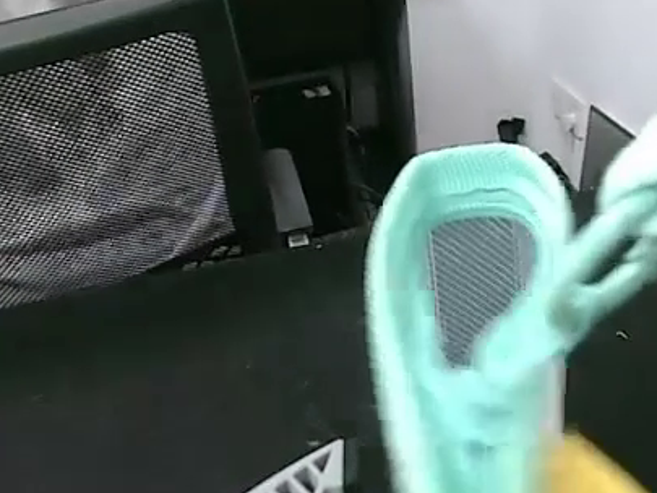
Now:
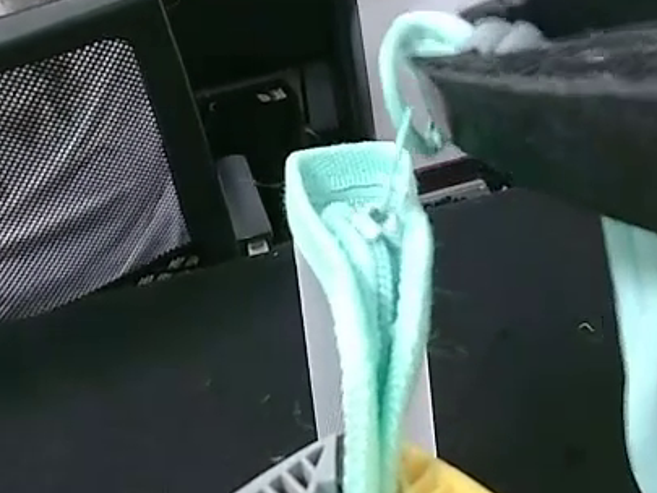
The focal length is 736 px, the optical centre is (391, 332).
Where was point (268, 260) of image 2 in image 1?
[307, 252]
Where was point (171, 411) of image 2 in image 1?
[209, 395]
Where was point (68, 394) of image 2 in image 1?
[111, 375]
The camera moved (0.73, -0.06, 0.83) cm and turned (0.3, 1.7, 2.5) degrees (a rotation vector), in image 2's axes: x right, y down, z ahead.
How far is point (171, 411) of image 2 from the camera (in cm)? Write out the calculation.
In image 1: (209, 395)
Lens distortion: small
With the camera's turn undone = (209, 395) rotated by (-0.3, -1.7, -2.5) degrees = (189, 408)
Shift in x = 189 - 171 = 18 px
Pixels from centre = 189 - 391 = -202 px
Depth = (focal length * move right - pixels from centre * move ahead) / shift = (736 * 0.73 - (-202) * 0.83) / 18 = (537.28 - (-167.66)) / 18 = 704.94 / 18 = 39.2 cm
